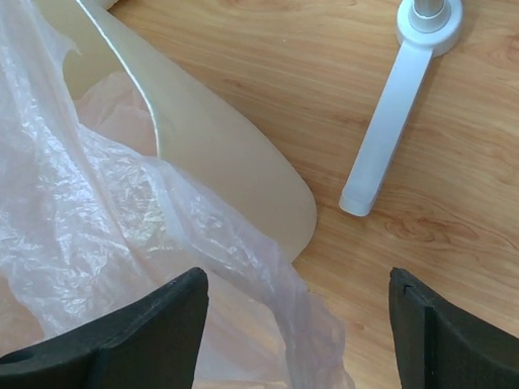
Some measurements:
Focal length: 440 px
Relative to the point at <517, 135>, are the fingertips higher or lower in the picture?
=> lower
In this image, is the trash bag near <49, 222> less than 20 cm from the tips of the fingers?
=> yes
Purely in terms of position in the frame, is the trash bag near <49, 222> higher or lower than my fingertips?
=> higher
